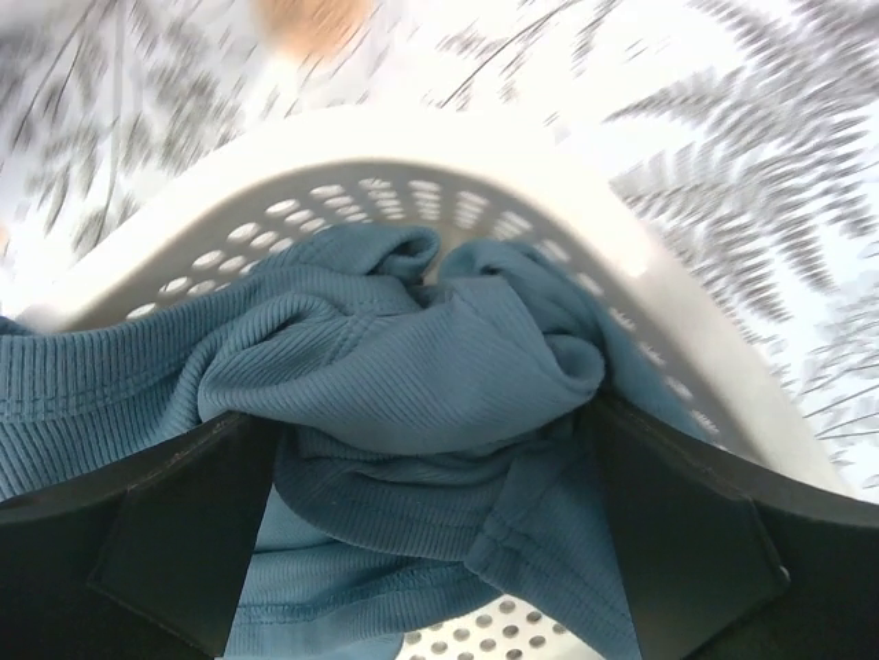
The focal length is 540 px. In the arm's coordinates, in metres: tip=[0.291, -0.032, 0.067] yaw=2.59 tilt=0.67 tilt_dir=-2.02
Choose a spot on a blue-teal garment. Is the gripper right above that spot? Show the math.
Blue-teal garment: pixel (434, 480)
Where the gripper would land: (435, 405)
Error right in the image ≈ 0.001 m
Error up in the image ≈ -0.016 m
Image right, in the arm's axes = (cos(yaw), sin(yaw)) = (cos(2.59), sin(2.59)) = (-0.852, 0.524)
Image up, in the arm's axes = (-sin(yaw), cos(yaw)) = (-0.524, -0.852)
Move = error right × image right + error up × image up = 0.001 × (-0.852, 0.524) + (-0.016) × (-0.524, -0.852) = (0.008, 0.014) m
New position = tip + move = (0.291, -0.032) + (0.008, 0.014) = (0.299, -0.018) m
Length of the move = √(0.008² + 0.014²) = 0.016 m
Lined up (within 0.02 m)? 0.016 < 0.02, so yes
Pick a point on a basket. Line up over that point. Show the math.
Basket: pixel (464, 175)
Where the gripper would land: (435, 405)
Error right in the image ≈ 0.009 m
Error up in the image ≈ 0.060 m
Image right, in the arm's axes = (cos(yaw), sin(yaw)) = (cos(2.59), sin(2.59)) = (-0.852, 0.524)
Image up, in the arm's axes = (-sin(yaw), cos(yaw)) = (-0.524, -0.852)
Move = error right × image right + error up × image up = 0.009 × (-0.852, 0.524) + 0.060 × (-0.524, -0.852) = (-0.039, -0.046) m
New position = tip + move = (0.291, -0.032) + (-0.039, -0.046) = (0.252, -0.078) m
Length of the move = √((-0.039)² + (-0.046)²) = 0.060 m
Lined up before moving (within 0.02 m)? 0.060 ≥ 0.02, so no
